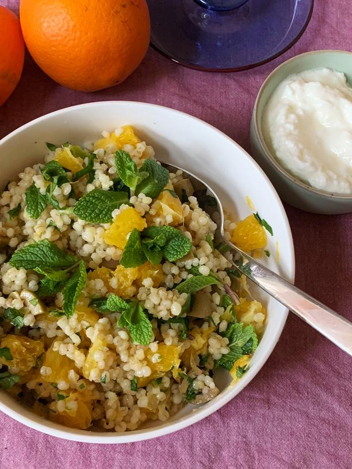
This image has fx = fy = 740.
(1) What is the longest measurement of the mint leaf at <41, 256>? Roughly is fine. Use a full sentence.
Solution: Measured along its longest side, the mint leaf at <41, 256> is about 4 centimetres.
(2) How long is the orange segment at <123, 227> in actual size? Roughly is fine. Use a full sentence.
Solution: The longest visible dimension of the orange segment at <123, 227> is 3 centimetres.
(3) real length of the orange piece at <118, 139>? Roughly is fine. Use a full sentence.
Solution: The actual length of the orange piece at <118, 139> is close to 3 centimetres.
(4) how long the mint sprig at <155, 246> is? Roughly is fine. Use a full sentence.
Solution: Measured end to end, the mint sprig at <155, 246> is approximately 4 centimetres.
